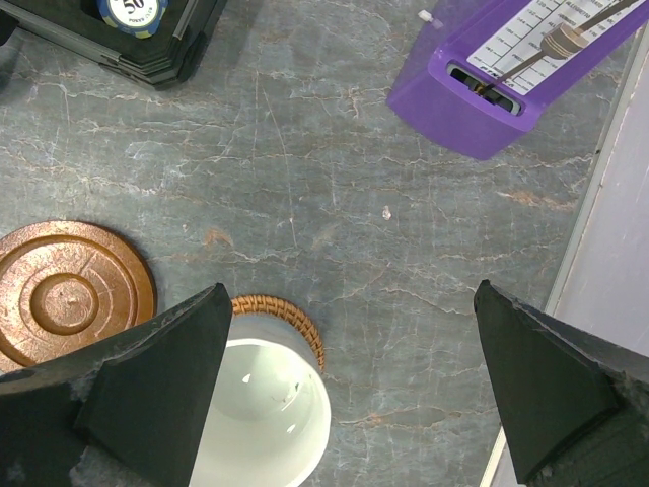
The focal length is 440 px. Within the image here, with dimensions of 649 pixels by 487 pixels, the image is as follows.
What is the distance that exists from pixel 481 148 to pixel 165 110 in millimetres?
224

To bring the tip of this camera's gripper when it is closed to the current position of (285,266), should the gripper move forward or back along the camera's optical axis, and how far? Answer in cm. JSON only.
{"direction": "forward", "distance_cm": 17.1}

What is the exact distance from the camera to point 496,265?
34.0cm

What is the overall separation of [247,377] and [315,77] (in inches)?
8.68

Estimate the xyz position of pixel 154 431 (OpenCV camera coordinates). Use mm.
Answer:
(-36, 40, 97)

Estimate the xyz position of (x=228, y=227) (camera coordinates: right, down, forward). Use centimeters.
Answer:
(-6.7, -1.1, 31.5)

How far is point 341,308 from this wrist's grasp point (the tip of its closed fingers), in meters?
0.180

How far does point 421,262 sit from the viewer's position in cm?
33.2

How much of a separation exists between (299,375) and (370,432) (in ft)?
0.252

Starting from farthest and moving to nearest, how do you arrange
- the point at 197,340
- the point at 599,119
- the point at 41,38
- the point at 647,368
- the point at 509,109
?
1. the point at 599,119
2. the point at 41,38
3. the point at 509,109
4. the point at 197,340
5. the point at 647,368

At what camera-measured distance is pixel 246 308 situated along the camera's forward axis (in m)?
0.312

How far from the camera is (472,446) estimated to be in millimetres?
342

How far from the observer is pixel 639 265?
324mm

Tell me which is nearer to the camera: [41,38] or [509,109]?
[509,109]

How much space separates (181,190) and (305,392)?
0.163 meters

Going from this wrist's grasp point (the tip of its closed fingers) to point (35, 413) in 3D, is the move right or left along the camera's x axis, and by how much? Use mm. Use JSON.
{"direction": "left", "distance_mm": 49}

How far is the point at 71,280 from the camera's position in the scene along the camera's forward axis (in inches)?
11.74

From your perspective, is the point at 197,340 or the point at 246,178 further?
the point at 246,178

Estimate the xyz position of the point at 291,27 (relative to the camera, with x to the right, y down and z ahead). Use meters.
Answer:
(-0.023, -0.154, 0.316)

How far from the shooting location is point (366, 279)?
1.075 feet

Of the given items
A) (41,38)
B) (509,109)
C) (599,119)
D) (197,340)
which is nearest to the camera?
(197,340)

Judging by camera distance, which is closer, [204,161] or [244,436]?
[244,436]

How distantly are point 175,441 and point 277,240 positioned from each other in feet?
0.713

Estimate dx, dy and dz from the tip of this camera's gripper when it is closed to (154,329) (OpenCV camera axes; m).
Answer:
(-0.049, 0.003, -0.045)

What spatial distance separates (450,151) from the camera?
1.090ft

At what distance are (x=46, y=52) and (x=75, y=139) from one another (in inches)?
2.29

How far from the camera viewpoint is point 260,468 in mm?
252
